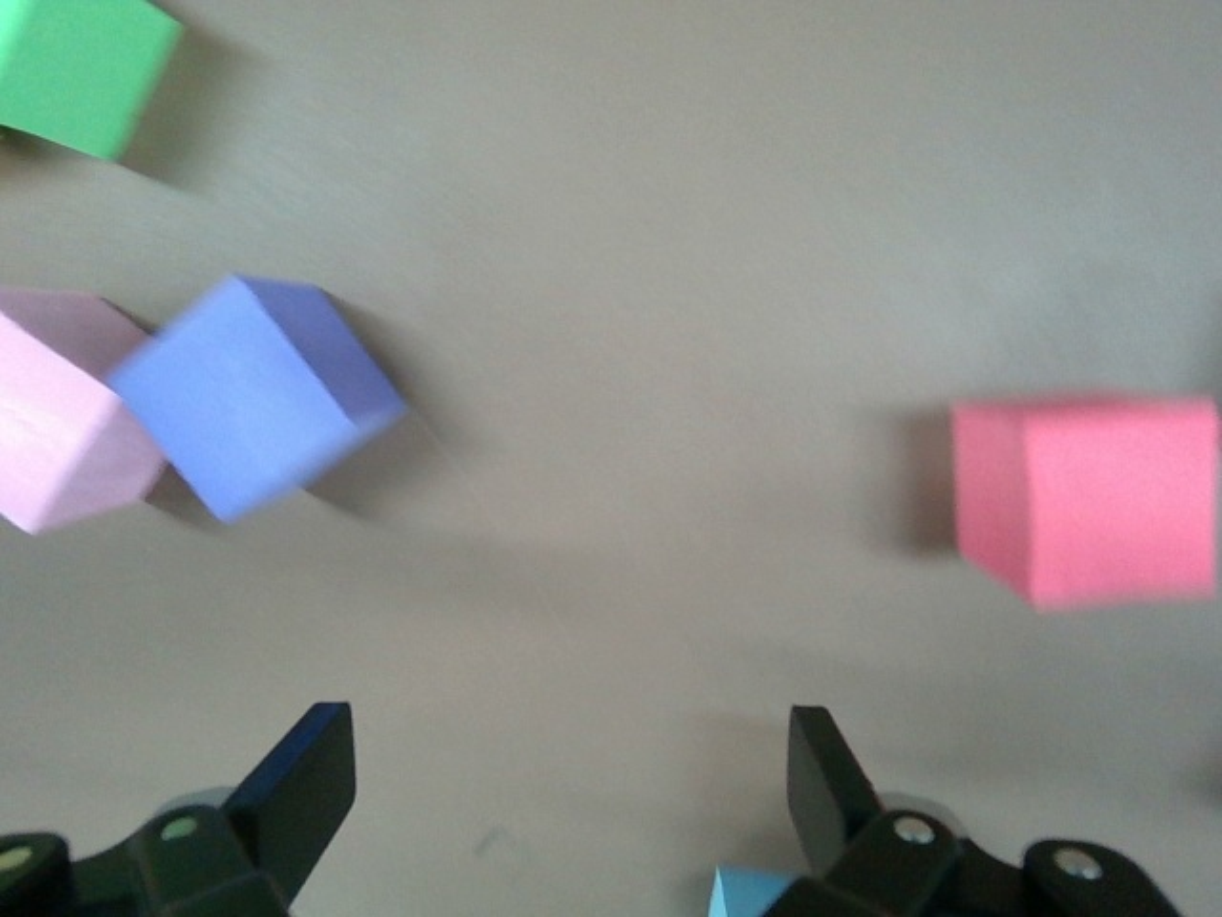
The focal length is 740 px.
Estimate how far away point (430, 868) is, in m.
0.339
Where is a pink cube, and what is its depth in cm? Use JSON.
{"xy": [1083, 495], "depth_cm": 23.7}
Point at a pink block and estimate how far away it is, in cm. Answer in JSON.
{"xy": [79, 459], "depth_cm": 25.5}
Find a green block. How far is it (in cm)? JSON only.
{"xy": [83, 62], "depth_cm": 25.9}
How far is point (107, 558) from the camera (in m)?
0.320
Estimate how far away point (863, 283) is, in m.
0.287
